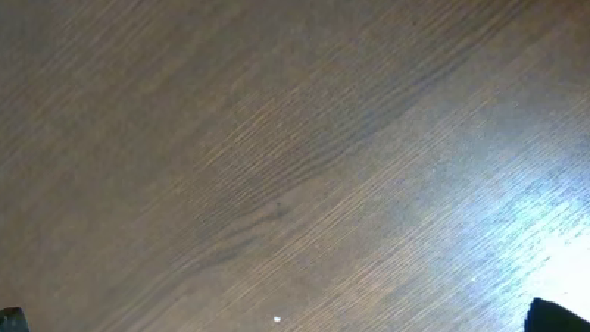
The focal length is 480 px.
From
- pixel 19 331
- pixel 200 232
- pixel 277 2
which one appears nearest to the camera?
pixel 19 331

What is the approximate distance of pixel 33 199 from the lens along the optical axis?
352 millimetres

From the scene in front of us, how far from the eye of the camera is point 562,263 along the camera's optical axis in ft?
1.196

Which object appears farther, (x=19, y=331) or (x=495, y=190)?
(x=495, y=190)

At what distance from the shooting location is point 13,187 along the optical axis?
0.351m

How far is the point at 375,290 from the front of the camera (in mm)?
366

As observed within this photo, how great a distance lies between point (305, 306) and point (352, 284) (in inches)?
1.56

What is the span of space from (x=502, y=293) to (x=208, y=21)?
0.295 metres

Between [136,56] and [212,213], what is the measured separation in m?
0.129

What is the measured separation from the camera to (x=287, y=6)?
0.337 meters

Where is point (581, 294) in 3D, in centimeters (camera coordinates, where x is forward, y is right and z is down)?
(36.8, 21.1, 9.5)

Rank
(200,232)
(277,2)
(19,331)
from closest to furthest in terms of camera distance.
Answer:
(19,331), (277,2), (200,232)

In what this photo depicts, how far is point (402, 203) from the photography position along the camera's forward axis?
0.357m

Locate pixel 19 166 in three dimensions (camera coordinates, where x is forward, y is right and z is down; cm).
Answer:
(34.9, -21.1, 0.1)

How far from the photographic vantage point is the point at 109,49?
338 millimetres

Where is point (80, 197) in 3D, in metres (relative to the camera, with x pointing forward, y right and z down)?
(0.353, -0.164, 0.024)

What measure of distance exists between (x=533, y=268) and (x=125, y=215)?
306 millimetres

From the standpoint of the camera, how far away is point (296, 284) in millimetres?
364

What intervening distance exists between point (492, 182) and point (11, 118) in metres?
0.360

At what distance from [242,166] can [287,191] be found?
0.038m

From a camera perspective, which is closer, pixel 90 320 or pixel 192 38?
pixel 192 38

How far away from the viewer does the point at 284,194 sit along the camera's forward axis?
1.164 feet
